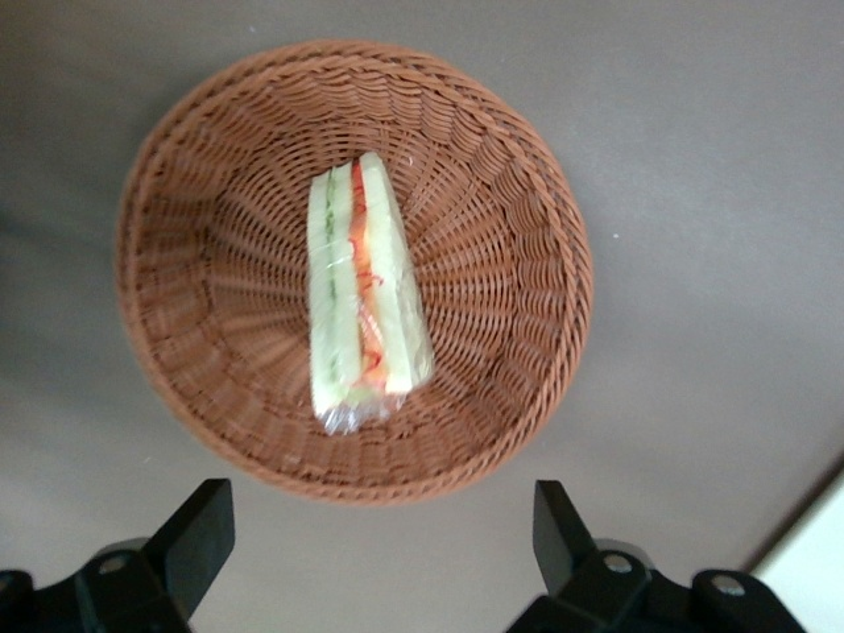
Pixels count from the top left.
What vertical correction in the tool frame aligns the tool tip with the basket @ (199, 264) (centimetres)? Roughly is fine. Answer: up by 6 cm
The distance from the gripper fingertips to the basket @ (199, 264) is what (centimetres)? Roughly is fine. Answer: roughly 26 cm
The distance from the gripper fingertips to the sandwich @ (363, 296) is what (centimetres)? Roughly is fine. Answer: roughly 12 cm
